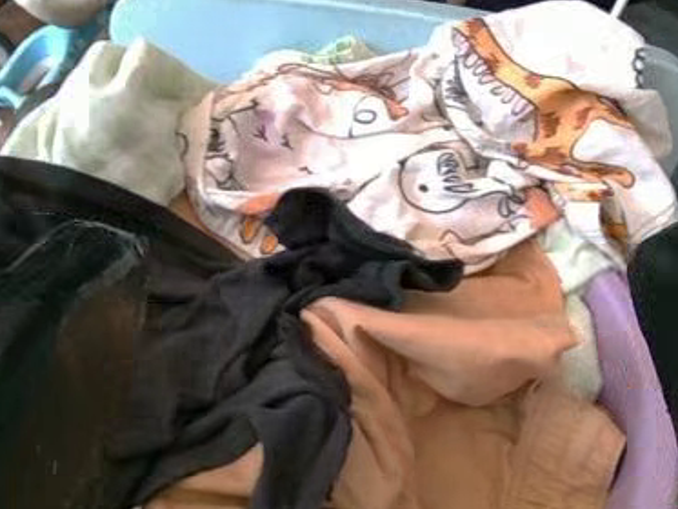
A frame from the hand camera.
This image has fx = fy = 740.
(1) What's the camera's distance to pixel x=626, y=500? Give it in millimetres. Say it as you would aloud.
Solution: two hundred ninety-six millimetres
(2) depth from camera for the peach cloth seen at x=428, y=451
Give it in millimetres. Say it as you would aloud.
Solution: three hundred twenty-seven millimetres
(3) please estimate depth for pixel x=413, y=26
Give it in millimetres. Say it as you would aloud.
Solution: four hundred fifty-four millimetres
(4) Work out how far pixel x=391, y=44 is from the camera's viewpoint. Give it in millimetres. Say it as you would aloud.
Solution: four hundred sixty-one millimetres
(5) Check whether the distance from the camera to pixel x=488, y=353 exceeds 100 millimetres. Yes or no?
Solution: yes
